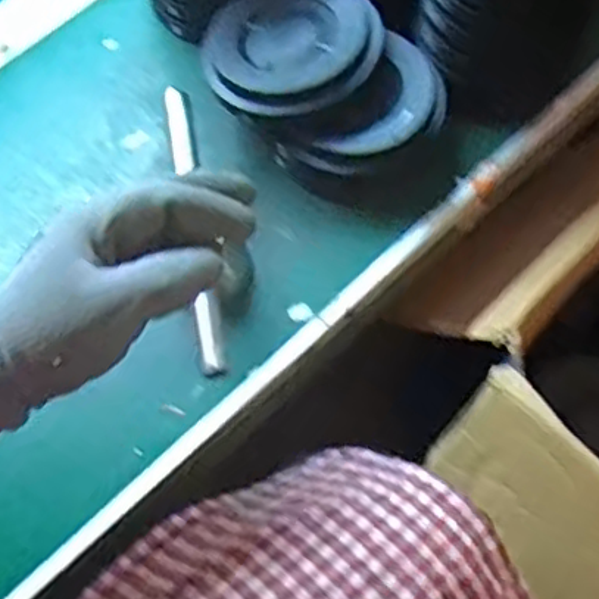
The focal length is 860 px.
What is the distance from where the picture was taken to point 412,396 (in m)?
0.79

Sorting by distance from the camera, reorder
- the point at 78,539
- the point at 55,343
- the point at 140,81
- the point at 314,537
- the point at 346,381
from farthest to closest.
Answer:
the point at 346,381 > the point at 140,81 > the point at 78,539 > the point at 314,537 > the point at 55,343

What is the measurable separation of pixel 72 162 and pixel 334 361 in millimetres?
261

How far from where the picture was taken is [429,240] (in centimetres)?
60.2

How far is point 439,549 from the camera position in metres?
0.41

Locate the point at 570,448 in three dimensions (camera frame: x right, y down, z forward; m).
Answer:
(0.180, 0.099, 0.560)

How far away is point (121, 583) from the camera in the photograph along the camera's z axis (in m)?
0.43

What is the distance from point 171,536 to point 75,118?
0.34 m

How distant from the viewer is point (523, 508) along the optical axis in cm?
58.8

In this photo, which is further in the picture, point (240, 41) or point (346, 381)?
point (346, 381)

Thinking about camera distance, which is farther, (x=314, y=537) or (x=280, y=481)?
(x=280, y=481)

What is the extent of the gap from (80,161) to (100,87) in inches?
2.41

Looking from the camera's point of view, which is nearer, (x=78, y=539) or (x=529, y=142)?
(x=78, y=539)

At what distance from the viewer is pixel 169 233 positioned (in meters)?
0.40

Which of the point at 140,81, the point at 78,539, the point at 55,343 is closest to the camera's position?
the point at 55,343

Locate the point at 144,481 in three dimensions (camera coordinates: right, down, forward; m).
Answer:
(-0.096, 0.113, 0.533)

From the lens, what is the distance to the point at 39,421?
0.58 metres

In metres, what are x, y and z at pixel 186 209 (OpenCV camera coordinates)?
(-0.051, -0.041, 0.396)

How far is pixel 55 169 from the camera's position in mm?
647

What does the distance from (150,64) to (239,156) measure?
0.13 metres

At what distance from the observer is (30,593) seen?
0.51 m

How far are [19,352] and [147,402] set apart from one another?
0.25 meters

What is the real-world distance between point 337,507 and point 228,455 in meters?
0.30
